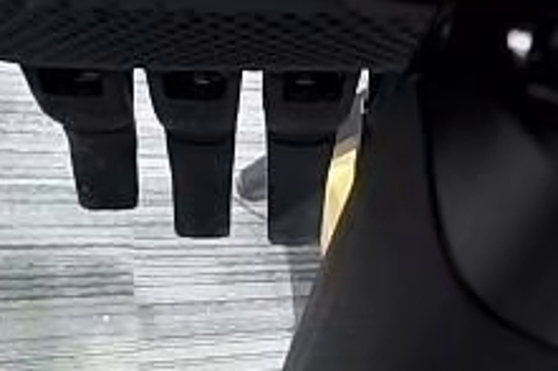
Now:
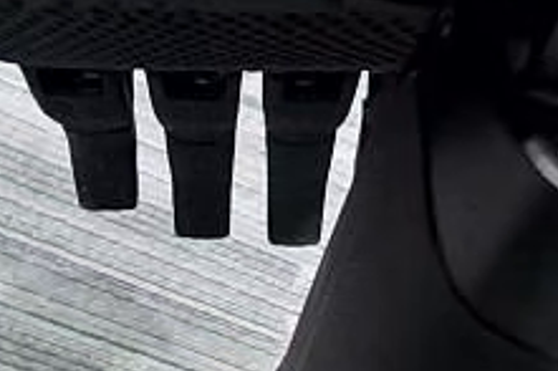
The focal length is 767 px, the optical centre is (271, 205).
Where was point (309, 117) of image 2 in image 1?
on the gripper
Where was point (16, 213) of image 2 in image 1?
out of view
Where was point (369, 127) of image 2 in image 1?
on the gripper
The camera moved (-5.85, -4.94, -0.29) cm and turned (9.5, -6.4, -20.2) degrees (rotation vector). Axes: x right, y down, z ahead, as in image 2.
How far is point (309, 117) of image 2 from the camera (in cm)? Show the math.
Same point in image 1: it moves with the camera, so can't triangulate
Depth: about 13.9 cm
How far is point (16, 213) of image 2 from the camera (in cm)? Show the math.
Same point in image 1: out of view, so can't triangulate
Depth: about 55.8 cm
